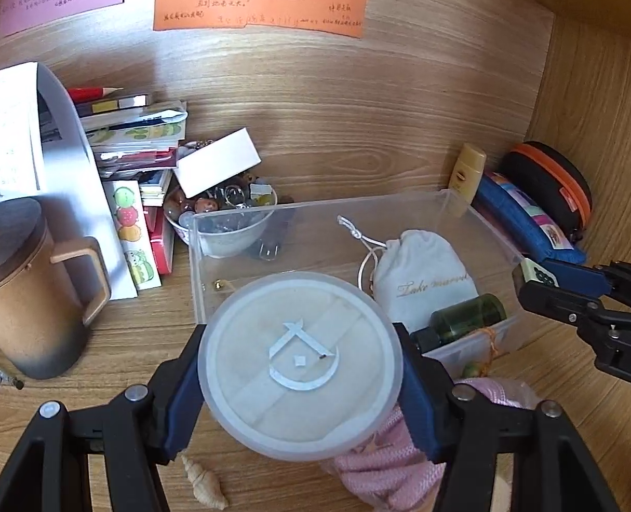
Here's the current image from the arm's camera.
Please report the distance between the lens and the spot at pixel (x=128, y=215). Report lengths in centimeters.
21.3 centimeters
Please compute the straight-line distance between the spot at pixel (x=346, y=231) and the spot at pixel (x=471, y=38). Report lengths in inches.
11.9 inches
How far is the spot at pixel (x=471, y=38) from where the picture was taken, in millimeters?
296 millimeters
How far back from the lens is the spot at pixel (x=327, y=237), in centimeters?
29.0 centimeters
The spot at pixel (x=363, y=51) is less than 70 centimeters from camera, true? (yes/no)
yes
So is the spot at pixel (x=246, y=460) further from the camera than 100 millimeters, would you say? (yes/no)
yes
